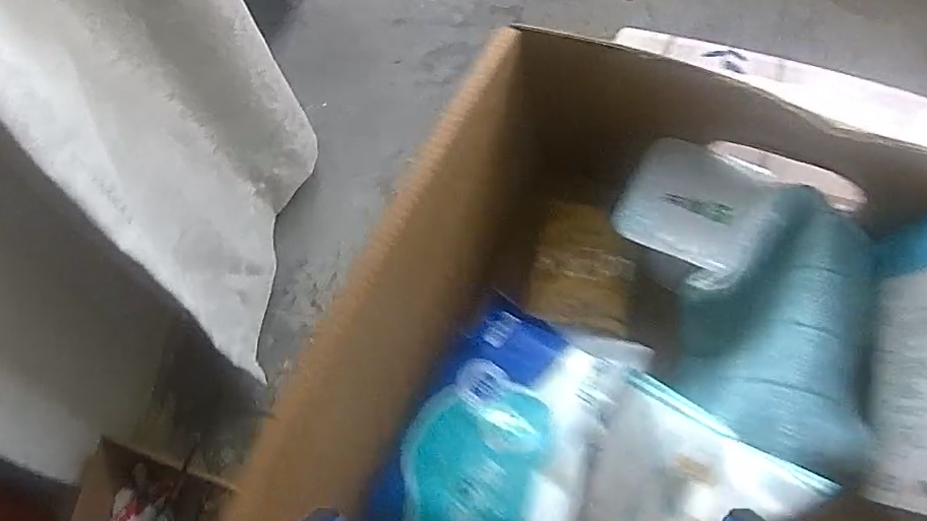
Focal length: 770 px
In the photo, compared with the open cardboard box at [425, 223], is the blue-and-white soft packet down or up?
down
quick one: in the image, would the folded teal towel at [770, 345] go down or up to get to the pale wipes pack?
up
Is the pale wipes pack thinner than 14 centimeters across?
yes
